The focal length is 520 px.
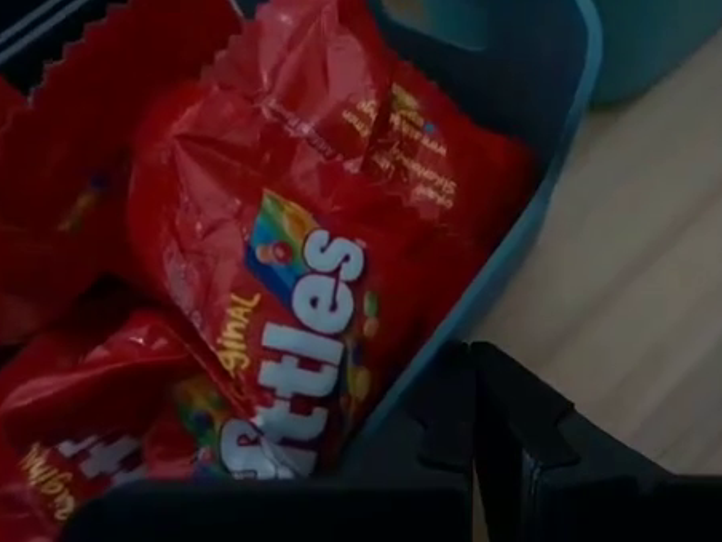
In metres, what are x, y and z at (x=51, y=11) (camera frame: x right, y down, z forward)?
(-0.126, -0.106, 0.226)

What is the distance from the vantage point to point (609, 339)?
0.12m

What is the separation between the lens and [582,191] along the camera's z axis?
0.14 m

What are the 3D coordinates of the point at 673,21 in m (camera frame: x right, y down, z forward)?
(0.081, -0.065, 0.127)

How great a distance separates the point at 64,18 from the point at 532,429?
24.2 centimetres

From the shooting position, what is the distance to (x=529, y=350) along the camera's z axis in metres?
0.13

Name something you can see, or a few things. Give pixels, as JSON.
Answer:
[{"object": "blue tray", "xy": [579, 83]}]

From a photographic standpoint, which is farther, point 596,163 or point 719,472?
point 596,163

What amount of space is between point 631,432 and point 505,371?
47 mm

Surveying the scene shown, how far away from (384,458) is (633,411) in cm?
7.9

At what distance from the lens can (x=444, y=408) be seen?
0.244 feet

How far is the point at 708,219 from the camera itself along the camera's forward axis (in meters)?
0.13

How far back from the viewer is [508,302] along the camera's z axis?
0.439 feet

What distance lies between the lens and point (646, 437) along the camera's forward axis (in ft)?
0.36

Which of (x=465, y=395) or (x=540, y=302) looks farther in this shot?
(x=540, y=302)

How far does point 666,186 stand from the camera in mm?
135

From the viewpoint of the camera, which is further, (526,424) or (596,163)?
(596,163)
